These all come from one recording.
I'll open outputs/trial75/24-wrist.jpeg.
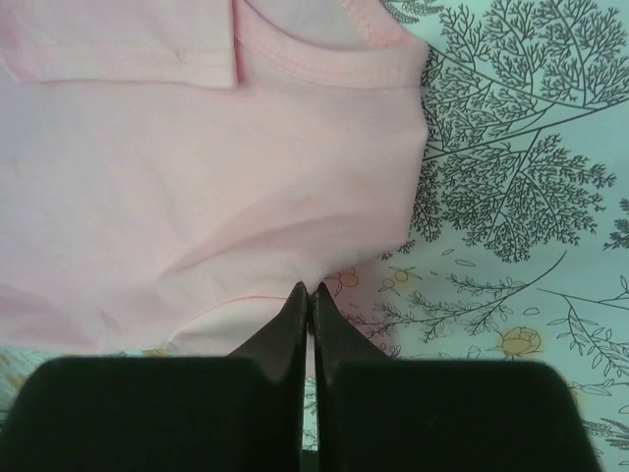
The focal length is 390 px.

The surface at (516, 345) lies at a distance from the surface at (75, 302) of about 0.353 meters.
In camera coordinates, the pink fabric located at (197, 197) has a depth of 0.227 meters.
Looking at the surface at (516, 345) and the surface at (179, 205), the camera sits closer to the surface at (516, 345).
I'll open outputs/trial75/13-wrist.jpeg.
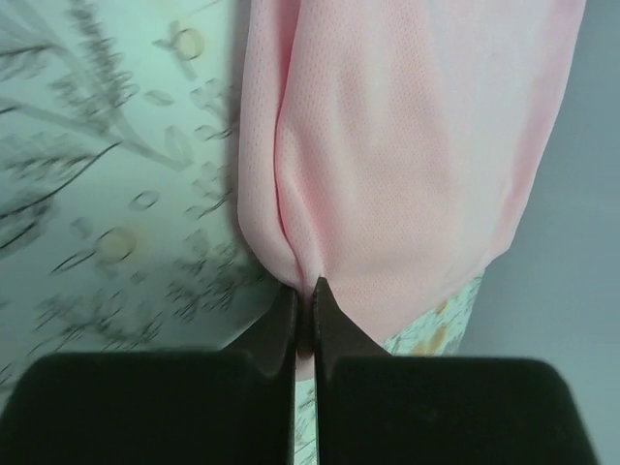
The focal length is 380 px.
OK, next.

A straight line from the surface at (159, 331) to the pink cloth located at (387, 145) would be 0.111 meters long.
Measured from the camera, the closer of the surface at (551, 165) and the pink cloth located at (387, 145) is the pink cloth located at (387, 145).
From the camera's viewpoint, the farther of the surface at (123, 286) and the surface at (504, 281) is the surface at (504, 281).
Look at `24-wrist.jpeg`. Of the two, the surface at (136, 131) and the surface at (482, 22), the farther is the surface at (136, 131).
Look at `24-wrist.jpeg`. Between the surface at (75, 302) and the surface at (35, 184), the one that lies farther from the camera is the surface at (75, 302).
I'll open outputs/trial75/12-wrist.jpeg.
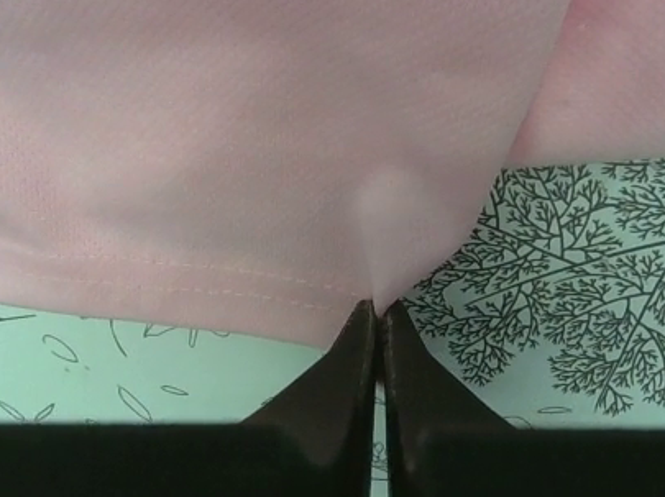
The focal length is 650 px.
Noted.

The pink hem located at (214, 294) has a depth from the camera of 0.156 meters.
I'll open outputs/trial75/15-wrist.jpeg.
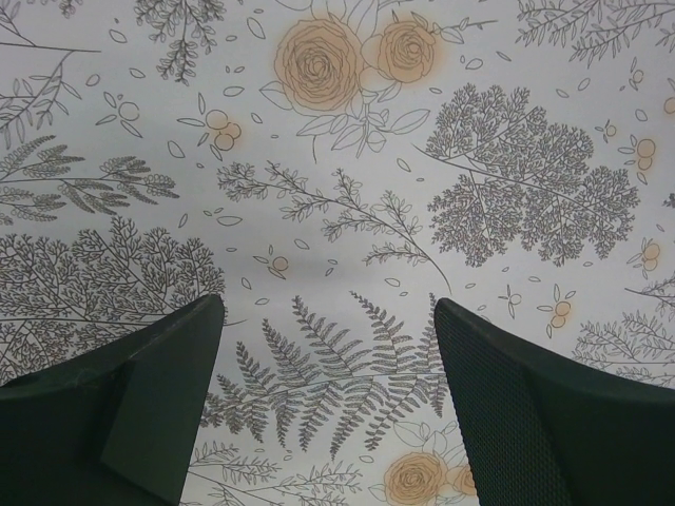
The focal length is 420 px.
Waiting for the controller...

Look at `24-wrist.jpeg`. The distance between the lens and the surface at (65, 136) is 0.250 meters.
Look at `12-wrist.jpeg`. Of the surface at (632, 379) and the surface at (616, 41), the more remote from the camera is the surface at (632, 379).
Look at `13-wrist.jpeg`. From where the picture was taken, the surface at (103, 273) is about 0.097 meters away.
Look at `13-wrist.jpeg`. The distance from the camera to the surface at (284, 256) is 0.129 meters.
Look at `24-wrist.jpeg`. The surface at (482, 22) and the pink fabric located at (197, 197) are 0.167 meters apart.
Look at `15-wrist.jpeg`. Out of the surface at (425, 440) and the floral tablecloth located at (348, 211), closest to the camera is the floral tablecloth located at (348, 211).
